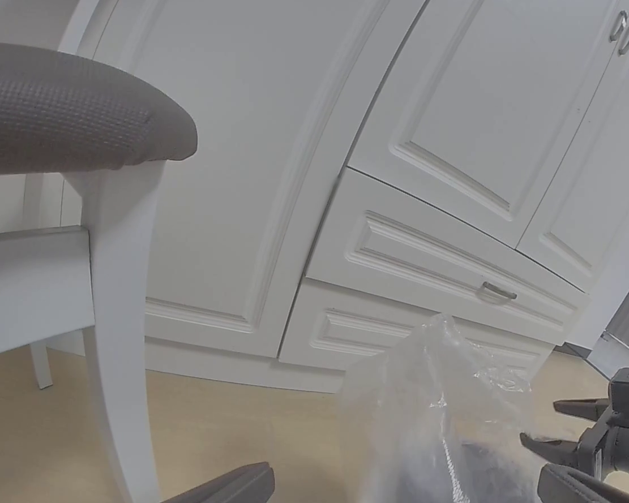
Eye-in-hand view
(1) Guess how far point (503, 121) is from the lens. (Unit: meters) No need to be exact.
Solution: roughly 0.44 m
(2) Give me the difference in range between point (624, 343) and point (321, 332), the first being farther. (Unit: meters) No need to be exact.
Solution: roughly 3.02 m
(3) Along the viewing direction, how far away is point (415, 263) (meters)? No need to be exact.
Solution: roughly 0.50 m
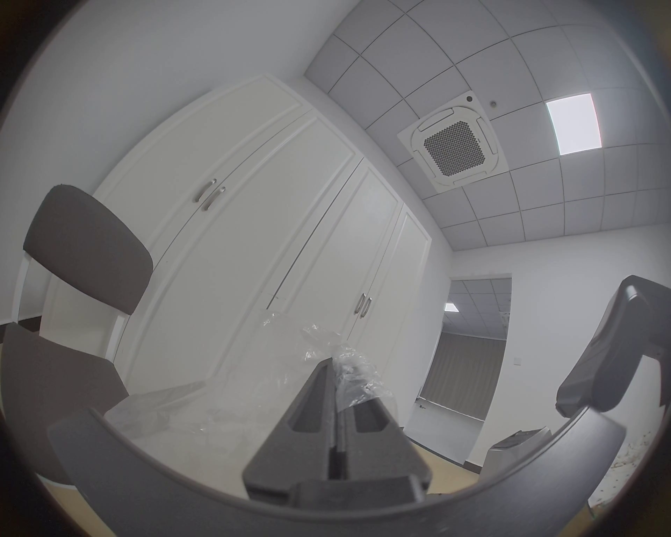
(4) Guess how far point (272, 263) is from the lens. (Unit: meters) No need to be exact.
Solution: roughly 0.65 m
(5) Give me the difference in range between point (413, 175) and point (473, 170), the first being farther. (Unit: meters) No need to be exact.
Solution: roughly 0.54 m
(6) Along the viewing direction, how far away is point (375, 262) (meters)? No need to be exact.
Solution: roughly 0.93 m
